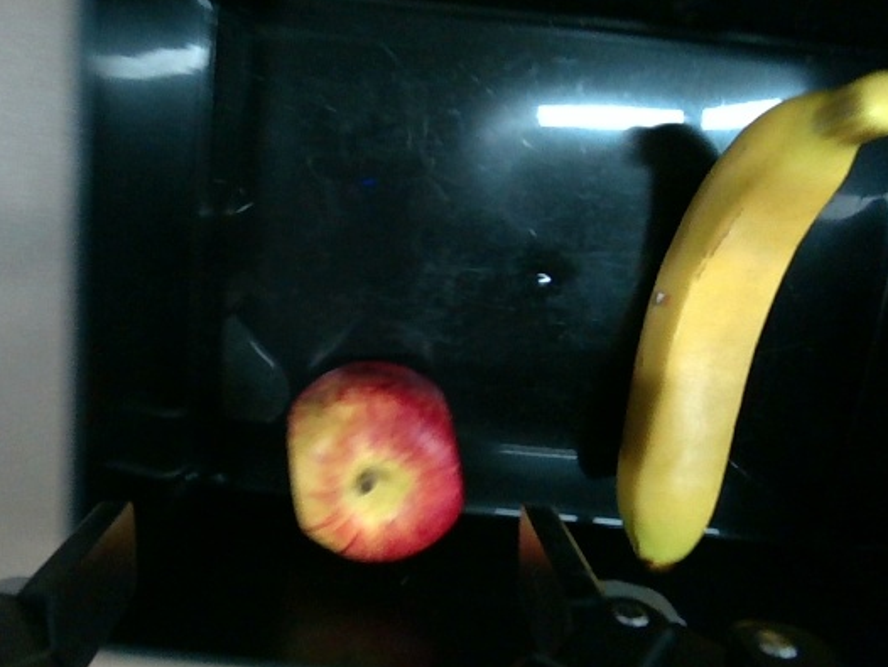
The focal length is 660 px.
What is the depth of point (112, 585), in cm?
13.8
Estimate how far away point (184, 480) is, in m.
0.29
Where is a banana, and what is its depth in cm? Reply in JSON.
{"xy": [718, 338], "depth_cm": 24.7}
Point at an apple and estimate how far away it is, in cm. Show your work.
Location: (373, 460)
Endpoints: (290, 474), (459, 449)
Apparent size = sqrt((459 - 290)**2 + (474 - 449)**2) = 171 px
True size ~ 6.0 cm
Depth = focal length * true size / apparent size = 660 * 6.0 / 171 = 23.2 cm
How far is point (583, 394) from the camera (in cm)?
29.1
